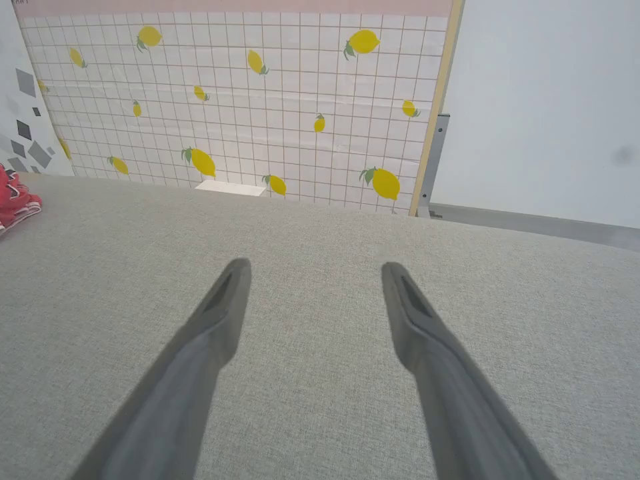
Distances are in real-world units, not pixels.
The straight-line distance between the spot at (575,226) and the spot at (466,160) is 0.420 m.
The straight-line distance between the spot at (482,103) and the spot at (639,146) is 0.448 m.
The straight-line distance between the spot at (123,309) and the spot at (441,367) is 0.308 m.
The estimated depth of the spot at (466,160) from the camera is 1.051 m.
